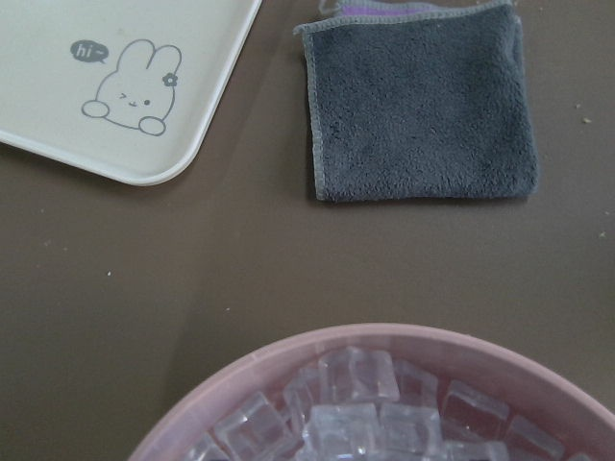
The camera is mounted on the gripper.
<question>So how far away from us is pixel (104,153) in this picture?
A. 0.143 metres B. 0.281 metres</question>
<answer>B.</answer>
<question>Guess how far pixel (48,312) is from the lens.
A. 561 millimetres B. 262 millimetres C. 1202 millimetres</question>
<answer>B.</answer>
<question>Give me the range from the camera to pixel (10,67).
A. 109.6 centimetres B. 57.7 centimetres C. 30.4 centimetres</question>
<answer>C.</answer>
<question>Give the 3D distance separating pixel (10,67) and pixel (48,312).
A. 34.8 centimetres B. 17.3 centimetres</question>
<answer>B.</answer>
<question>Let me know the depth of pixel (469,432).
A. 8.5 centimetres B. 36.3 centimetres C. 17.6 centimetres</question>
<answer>C.</answer>
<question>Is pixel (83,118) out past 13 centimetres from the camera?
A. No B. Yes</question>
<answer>B.</answer>
